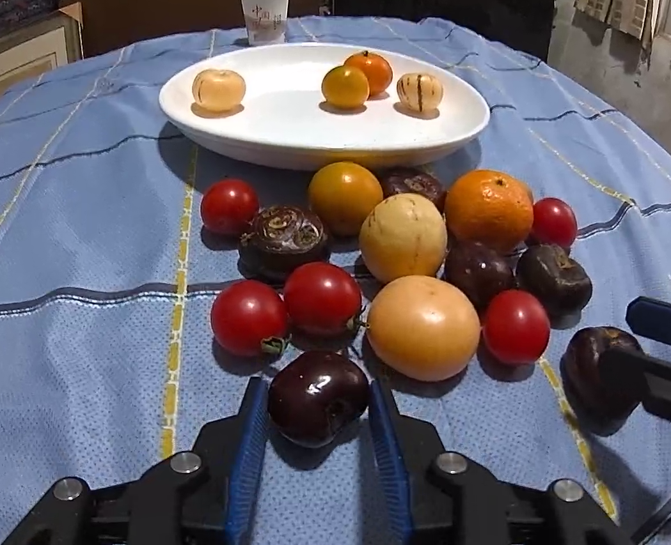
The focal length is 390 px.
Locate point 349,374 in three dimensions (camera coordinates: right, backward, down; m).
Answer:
(0.005, -0.119, 0.031)

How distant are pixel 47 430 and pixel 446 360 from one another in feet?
0.517

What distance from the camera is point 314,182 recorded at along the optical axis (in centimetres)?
19.0

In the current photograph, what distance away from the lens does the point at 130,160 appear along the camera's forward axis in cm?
25.3

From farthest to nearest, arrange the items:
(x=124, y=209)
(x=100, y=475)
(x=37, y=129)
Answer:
1. (x=37, y=129)
2. (x=124, y=209)
3. (x=100, y=475)

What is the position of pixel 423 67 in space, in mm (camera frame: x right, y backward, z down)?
(88, -344, -203)

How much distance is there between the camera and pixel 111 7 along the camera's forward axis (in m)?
0.931

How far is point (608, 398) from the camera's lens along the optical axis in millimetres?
124

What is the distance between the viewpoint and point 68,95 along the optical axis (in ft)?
1.273

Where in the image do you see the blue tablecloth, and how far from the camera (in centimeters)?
[35, 268], 17.7 centimeters

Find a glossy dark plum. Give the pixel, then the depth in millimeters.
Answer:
(318,397), 113 millimeters

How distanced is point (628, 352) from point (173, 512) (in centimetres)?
14.5

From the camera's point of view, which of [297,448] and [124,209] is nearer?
[297,448]

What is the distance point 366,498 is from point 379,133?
241 millimetres

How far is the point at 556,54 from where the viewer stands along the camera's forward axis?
141.9cm

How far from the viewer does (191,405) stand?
13.4 centimetres

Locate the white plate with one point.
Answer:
[297,140]

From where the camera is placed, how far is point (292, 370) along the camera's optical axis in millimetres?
121

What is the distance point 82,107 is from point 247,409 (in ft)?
1.399

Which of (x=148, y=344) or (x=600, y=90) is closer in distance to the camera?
(x=148, y=344)
